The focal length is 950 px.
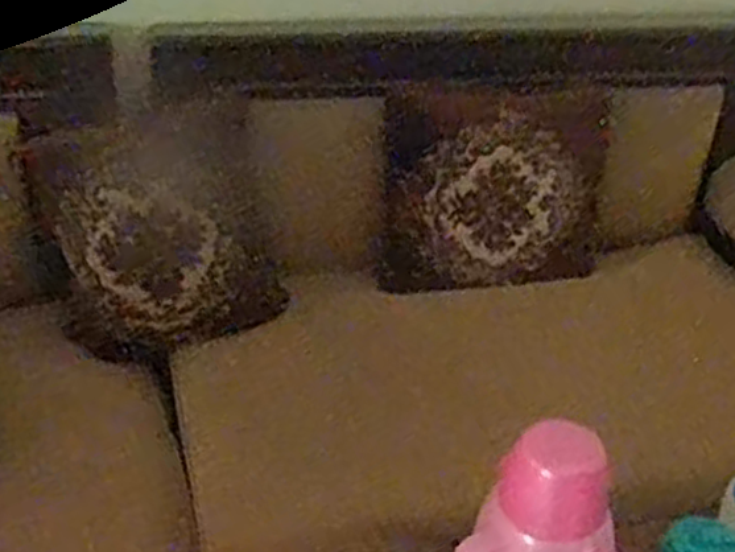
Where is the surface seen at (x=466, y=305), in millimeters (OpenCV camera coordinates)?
(167, 50, 1597)

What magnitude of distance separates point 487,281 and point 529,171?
7.77 inches

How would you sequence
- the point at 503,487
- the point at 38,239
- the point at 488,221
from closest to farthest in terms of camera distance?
the point at 503,487 → the point at 38,239 → the point at 488,221

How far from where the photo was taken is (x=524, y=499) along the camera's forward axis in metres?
0.789

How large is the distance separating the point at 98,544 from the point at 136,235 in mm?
456

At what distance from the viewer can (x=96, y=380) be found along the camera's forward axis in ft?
4.639

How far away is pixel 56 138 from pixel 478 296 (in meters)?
0.712

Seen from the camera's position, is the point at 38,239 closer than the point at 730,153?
Yes

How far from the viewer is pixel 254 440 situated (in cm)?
147.4

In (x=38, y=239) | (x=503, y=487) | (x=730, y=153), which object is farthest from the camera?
(x=730, y=153)

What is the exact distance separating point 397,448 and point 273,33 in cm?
71.6

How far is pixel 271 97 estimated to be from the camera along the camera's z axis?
157.0 cm

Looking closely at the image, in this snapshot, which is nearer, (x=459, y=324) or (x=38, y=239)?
(x=38, y=239)

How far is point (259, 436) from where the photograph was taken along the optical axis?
1478 mm

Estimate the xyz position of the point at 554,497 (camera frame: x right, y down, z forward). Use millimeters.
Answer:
(156, 184, 783)

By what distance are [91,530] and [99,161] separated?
54.2cm

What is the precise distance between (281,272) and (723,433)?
2.494 ft

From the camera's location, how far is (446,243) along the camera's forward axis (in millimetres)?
1574

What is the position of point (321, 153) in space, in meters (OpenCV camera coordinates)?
(-0.077, -0.204, 1.584)

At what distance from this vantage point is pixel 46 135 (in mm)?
1407

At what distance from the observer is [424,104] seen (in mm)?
1574

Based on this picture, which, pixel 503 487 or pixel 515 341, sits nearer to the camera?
pixel 503 487

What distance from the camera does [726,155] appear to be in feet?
5.909
